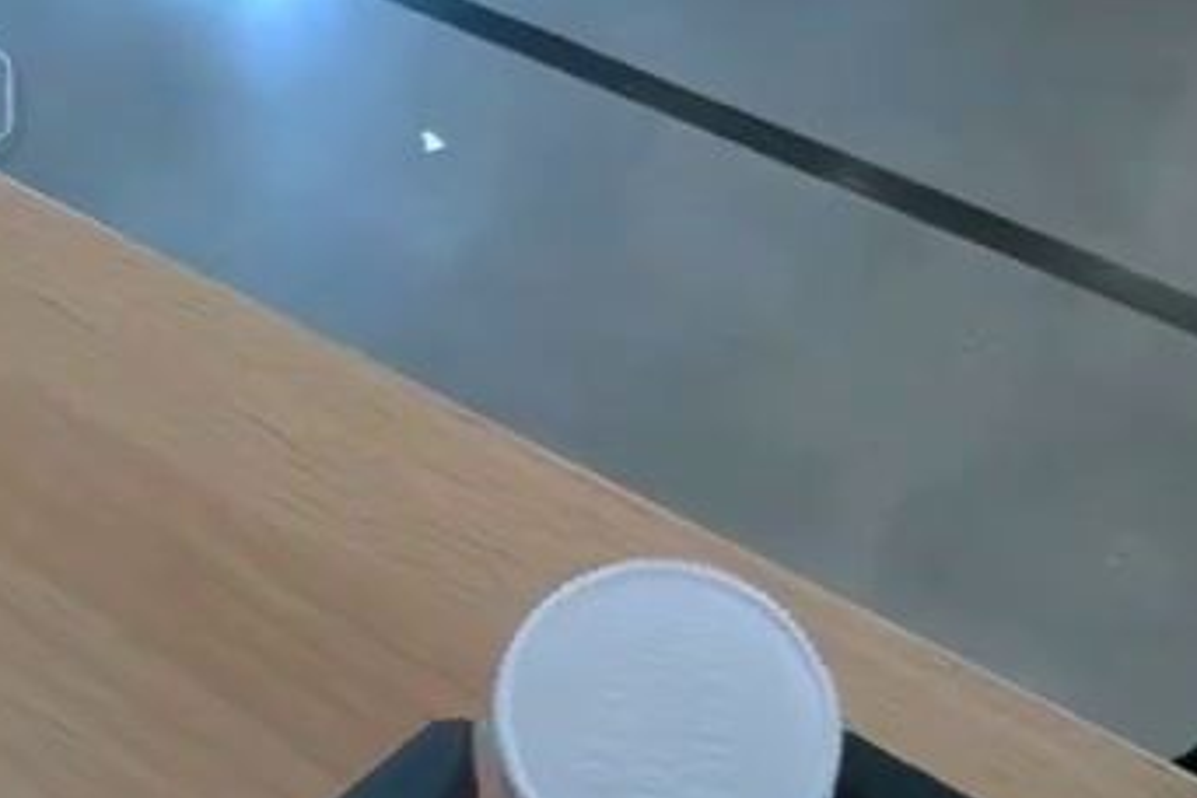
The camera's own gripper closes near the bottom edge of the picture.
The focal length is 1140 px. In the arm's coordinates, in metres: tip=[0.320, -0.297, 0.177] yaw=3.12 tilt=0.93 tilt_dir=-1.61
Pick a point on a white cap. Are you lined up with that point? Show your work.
White cap: at (666, 712)
Spot straight below the gripper: (647, 761)
Offset right in the image ~ -0.001 m
Offset up in the image ~ -0.006 m, after correcting for the viewing angle (in raw pixels, the point is above the landing spot)
Image right, in the arm's axes = (cos(yaw), sin(yaw)) = (cos(3.12), sin(3.12)) = (-1.000, 0.022)
Image up, in the arm's axes = (-sin(yaw), cos(yaw)) = (-0.022, -1.000)
Move = offset right * image right + offset up * image up = -0.001 * (-1.000, 0.022) + (-0.006) * (-0.022, -1.000) = (0.001, 0.006) m
New position = tip + move = (0.320, -0.297) + (0.001, 0.006) = (0.321, -0.291) m
Length of the move = sqrt(0.001**2 + 0.006**2) = 0.006 m
Lined up (within 0.02 m)? 0.006 < 0.02, so yes
